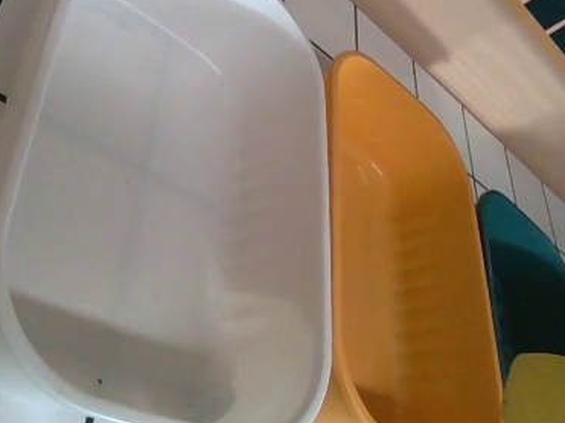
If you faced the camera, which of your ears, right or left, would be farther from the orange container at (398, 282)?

right

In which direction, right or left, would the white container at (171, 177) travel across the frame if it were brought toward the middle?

right

